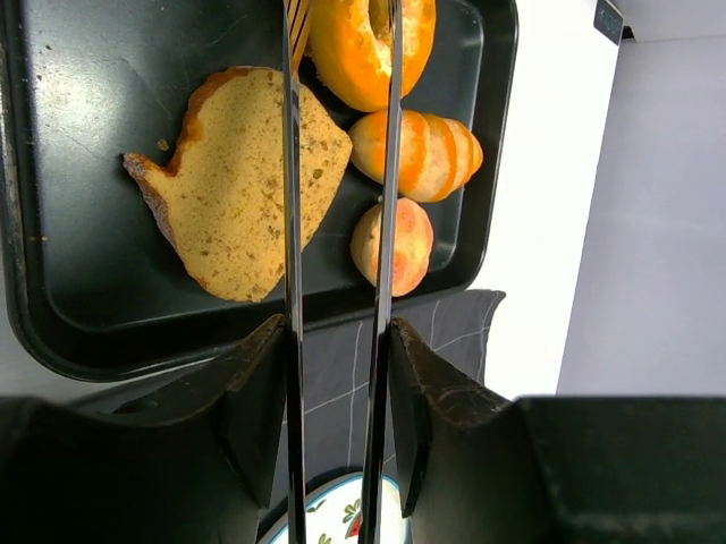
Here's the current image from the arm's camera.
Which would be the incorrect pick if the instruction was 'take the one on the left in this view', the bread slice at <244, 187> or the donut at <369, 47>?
The donut.
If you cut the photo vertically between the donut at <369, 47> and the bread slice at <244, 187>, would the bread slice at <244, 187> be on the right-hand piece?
No.
